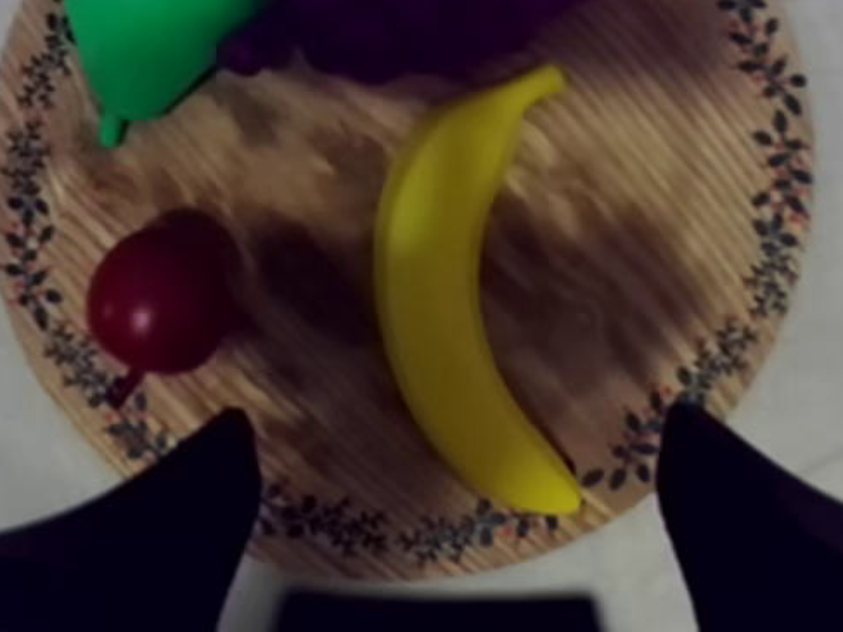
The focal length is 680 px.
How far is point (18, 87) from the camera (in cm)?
19.2
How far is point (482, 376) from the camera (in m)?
0.201
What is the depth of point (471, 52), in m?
0.198
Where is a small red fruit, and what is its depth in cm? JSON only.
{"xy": [161, 302], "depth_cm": 17.8}
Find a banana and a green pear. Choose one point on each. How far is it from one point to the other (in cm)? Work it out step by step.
Banana: pixel (447, 310), depth ≈ 19.5 cm
Green pear: pixel (153, 44), depth ≈ 16.3 cm
Offset in the image plane ≈ 11.2 cm
Depth offset = 19.5 − 16.3 = 3.2 cm
Straight-line distance = √(offset in the image plane² + depth offset²) = √(11.2² + 3.2²) = 11.6 cm
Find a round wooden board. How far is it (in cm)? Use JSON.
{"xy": [629, 241], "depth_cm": 23.0}
